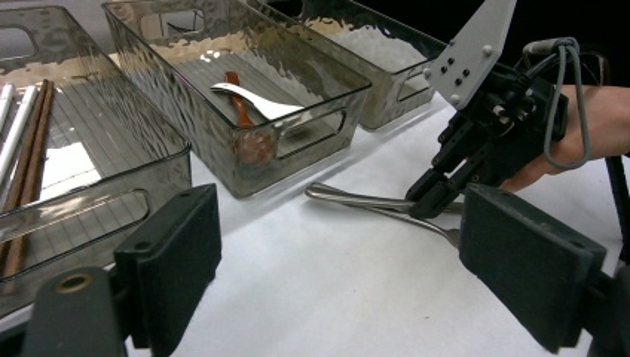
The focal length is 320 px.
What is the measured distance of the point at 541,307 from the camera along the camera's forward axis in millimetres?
69

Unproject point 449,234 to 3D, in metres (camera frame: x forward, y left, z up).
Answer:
(0.292, -0.122, -0.050)

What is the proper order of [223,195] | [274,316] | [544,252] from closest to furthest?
[544,252] < [274,316] < [223,195]

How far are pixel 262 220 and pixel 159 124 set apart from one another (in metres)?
0.108

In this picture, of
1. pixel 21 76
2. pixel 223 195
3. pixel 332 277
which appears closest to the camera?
pixel 332 277

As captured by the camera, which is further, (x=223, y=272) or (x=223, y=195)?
(x=223, y=195)

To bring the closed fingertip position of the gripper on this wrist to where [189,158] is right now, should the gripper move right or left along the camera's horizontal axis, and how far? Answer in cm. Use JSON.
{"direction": "left", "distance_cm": 9.1}

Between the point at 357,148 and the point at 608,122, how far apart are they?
0.690 feet

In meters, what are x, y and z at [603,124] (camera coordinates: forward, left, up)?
(0.233, -0.210, 0.040)

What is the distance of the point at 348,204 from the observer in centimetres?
29.3

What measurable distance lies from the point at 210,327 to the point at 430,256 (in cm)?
18.1

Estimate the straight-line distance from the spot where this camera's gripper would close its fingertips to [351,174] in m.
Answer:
0.217

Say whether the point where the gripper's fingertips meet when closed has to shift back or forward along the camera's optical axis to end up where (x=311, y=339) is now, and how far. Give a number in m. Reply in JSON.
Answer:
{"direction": "forward", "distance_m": 0.096}

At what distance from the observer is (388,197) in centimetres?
31.5

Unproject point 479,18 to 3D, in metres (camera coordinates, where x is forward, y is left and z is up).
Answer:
(0.216, -0.111, 0.108)

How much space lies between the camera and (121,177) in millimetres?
179

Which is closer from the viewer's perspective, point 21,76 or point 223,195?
point 223,195

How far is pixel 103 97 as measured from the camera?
337mm

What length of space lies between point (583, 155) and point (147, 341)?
279 millimetres

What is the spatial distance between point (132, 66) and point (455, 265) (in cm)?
37.8

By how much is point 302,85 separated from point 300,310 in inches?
10.29

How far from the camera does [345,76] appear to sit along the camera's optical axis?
330 millimetres

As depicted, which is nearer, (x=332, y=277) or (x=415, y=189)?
(x=332, y=277)

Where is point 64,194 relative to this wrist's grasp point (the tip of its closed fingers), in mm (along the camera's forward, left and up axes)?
(49, 137, 0)

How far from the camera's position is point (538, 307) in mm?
69

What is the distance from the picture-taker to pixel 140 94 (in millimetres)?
242

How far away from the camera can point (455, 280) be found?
0.260 metres
